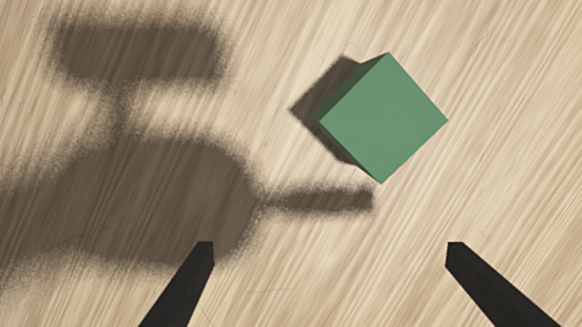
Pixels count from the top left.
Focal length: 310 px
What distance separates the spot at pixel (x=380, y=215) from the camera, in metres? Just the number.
0.186
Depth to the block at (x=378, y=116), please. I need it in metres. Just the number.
0.134
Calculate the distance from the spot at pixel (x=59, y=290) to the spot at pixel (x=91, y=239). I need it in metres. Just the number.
0.038
